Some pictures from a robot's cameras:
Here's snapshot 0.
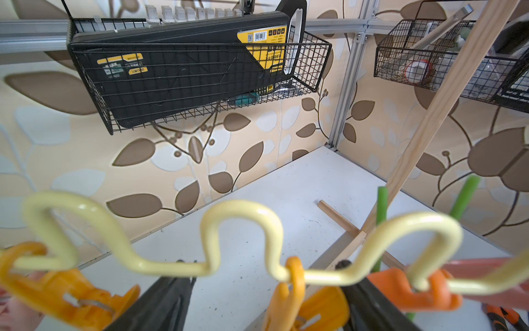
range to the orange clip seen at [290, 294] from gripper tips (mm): 31
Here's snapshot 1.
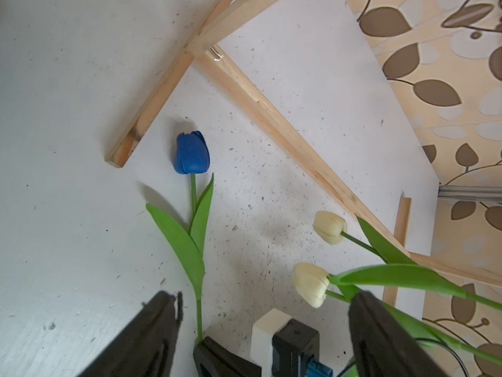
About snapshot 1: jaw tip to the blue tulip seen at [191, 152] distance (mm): 187
